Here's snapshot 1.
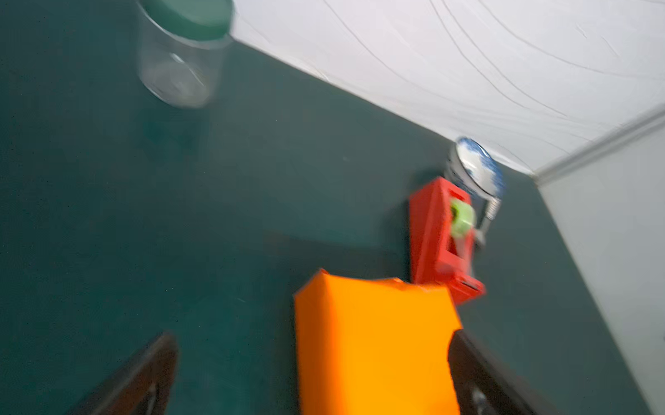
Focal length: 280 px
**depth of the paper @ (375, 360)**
approximately 218 mm

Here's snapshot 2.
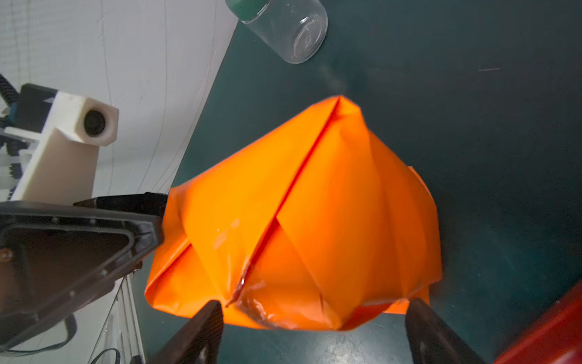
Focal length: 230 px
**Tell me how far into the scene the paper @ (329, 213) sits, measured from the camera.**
approximately 95 mm

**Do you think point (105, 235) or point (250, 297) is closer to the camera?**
point (250, 297)

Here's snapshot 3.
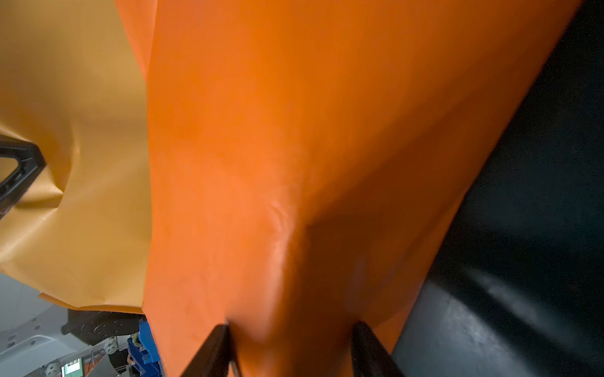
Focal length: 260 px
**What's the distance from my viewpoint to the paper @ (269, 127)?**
approximately 56 mm

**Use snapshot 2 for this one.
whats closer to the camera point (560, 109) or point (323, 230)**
point (323, 230)

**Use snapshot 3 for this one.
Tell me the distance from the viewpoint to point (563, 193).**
approximately 82 mm

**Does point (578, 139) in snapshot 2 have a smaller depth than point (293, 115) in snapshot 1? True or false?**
true

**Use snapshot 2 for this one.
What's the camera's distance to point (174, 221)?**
approximately 148 mm

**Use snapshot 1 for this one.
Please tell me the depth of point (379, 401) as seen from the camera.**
approximately 207 mm

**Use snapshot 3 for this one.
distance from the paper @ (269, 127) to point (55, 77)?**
approximately 218 mm

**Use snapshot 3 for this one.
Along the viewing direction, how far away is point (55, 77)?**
approximately 176 mm

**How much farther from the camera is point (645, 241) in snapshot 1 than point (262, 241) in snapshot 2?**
529 mm

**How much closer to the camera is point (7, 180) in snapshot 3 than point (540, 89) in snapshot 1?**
401 mm

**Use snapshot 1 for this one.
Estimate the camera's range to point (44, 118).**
approximately 230 mm

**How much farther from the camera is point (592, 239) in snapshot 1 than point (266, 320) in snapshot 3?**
624 mm

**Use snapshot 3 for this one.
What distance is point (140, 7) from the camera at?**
approximately 100 mm

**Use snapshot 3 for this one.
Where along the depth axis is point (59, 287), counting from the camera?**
approximately 213 mm

